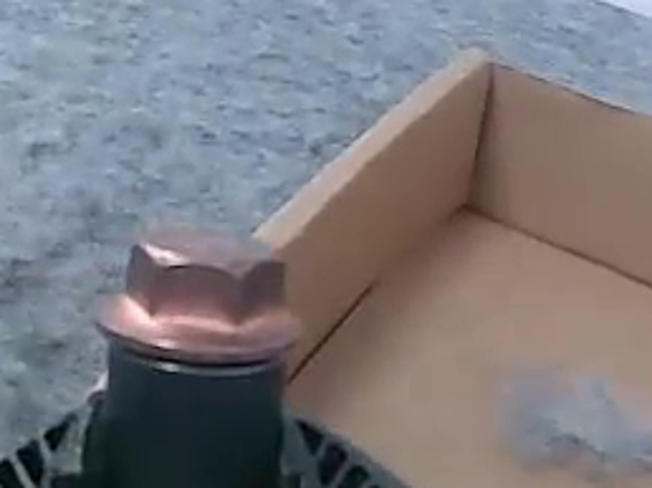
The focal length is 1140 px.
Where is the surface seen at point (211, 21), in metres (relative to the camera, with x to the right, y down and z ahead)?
(-0.034, -0.067, 0.340)

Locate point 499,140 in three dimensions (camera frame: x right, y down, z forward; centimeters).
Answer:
(4.1, -2.5, 27.8)

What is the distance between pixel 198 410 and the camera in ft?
0.347

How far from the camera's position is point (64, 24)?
12.76 inches

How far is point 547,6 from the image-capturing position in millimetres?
393

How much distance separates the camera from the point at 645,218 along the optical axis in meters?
0.270

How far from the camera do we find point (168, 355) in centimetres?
10.6

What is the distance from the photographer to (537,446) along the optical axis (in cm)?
22.9

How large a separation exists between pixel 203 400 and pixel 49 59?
22.1 centimetres

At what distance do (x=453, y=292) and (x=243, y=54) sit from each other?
0.106 metres

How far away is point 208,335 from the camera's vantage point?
10.7cm

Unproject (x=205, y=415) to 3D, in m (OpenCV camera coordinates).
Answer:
(-0.011, 0.016, 0.106)

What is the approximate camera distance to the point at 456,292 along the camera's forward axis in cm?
26.4

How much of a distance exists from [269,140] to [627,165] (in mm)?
89

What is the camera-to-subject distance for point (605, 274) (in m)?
0.276
